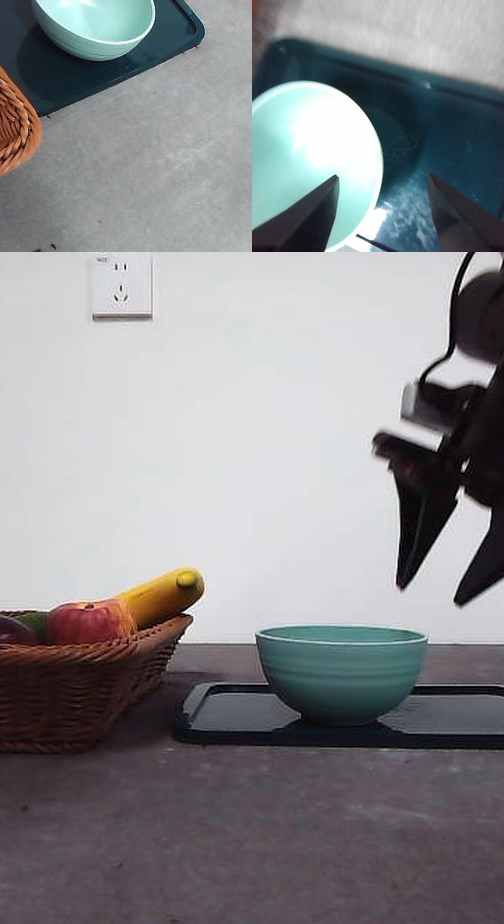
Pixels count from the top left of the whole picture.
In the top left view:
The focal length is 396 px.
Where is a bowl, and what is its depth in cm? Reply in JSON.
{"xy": [93, 4], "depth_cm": 44.0}
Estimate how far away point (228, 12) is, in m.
0.55
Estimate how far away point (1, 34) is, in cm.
38.6
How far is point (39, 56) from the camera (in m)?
0.39
